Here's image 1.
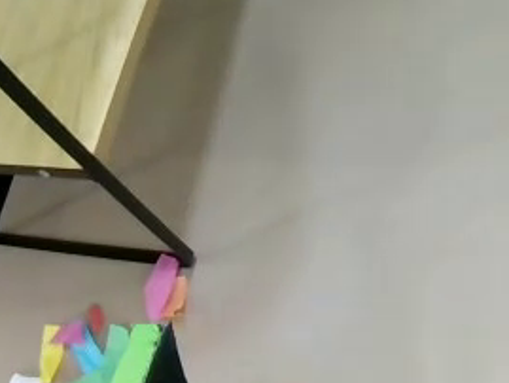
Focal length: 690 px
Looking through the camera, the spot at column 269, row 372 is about 47.5 cm away.
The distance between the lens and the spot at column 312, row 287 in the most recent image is 49.3 cm.
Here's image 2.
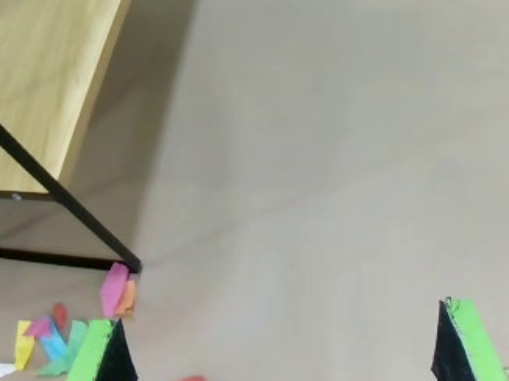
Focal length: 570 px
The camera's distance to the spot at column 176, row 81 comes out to 61.7 cm.
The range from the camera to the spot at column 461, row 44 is 56.2 cm.
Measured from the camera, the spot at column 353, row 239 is 49.2 cm away.
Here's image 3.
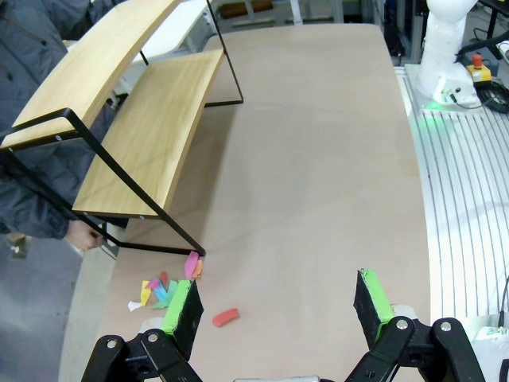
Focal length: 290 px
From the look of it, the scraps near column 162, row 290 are 49.2 cm from the camera.
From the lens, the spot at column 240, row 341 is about 42.3 cm away.
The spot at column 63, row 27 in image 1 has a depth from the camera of 45.1 cm.
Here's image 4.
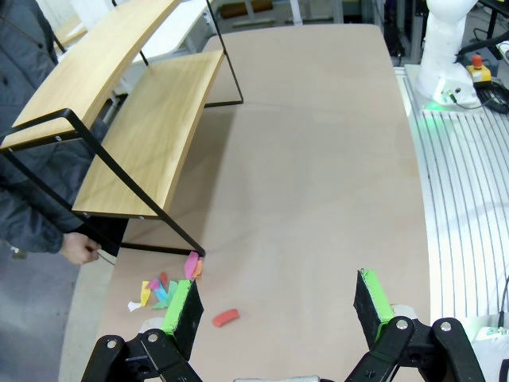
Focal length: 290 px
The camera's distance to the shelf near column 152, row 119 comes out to 49.7 cm.
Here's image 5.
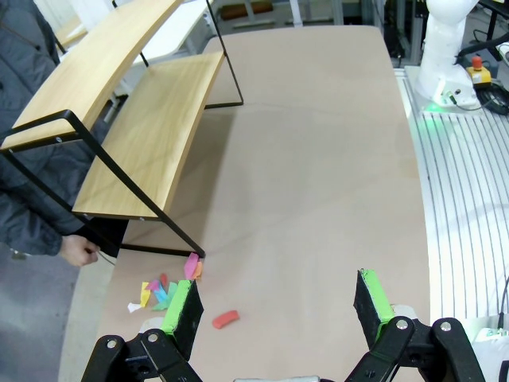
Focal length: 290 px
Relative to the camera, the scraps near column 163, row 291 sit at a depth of 49.3 cm.
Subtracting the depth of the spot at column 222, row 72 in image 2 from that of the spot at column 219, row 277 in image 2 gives -10.7 cm.
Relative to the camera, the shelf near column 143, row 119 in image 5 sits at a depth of 51.0 cm.
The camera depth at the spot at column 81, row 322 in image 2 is 50.6 cm.
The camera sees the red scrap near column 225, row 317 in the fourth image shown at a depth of 44.5 cm.
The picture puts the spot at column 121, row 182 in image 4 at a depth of 43.3 cm.
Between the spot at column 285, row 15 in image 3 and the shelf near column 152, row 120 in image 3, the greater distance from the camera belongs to the spot at column 285, row 15 in image 3.
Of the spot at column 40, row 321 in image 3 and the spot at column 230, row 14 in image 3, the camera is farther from the spot at column 230, row 14 in image 3.
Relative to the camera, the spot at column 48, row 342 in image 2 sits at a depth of 50.0 cm.
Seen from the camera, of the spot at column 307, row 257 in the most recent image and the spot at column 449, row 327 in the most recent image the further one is the spot at column 307, row 257 in the most recent image.
